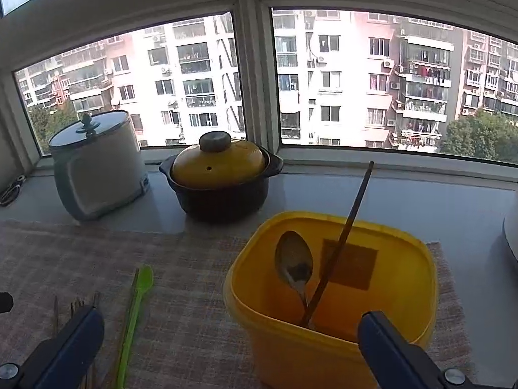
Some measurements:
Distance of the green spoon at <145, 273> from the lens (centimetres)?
Close to 38.4 cm.
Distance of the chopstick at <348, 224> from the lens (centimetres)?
Close to 23.2 cm.
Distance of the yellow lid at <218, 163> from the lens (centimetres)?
Close to 44.0 cm.
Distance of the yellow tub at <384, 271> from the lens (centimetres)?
Close to 23.9 cm.
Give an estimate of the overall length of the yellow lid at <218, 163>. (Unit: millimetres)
Best guess, 143 mm.
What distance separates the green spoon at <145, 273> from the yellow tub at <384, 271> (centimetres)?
roughly 28.3 cm
